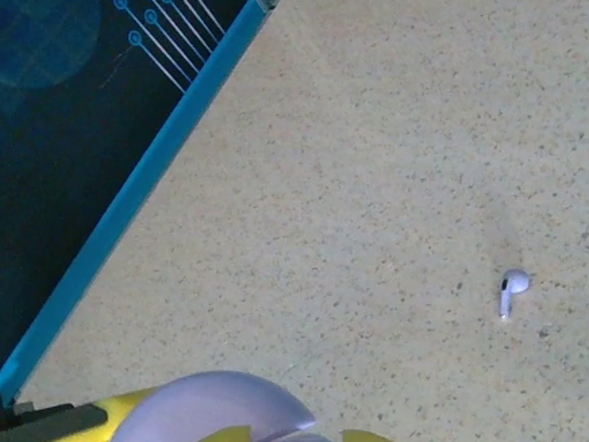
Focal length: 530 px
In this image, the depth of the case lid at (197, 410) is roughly 9.9 centimetres.
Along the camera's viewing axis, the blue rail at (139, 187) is 67.9 centimetres out.
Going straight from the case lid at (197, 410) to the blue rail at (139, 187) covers 61.2 centimetres.
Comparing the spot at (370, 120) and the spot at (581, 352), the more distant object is the spot at (370, 120).
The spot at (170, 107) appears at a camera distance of 73.6 centimetres.
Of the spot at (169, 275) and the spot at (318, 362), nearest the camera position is the spot at (318, 362).
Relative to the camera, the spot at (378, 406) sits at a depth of 34.6 centimetres.
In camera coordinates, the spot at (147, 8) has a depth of 69.0 centimetres.
